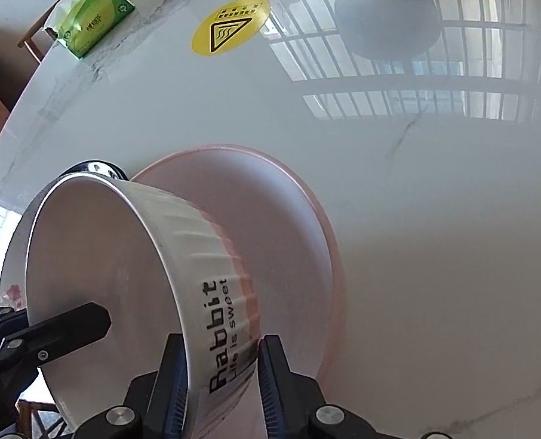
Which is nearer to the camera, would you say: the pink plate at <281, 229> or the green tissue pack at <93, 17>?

the pink plate

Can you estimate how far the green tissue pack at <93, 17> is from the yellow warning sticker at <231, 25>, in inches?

12.0 in

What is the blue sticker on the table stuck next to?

The sticker on the table is yellow, not blue, and it is stuck on the bare tabletop near the green pack.

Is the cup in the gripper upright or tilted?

Tilted on its side

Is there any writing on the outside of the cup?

Yes, there is dark lettering on the outside of the cup.

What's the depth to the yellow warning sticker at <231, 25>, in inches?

14.0 in

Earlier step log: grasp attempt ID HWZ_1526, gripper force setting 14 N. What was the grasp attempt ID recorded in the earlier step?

The grasp attempt ID was HWZ_1526.

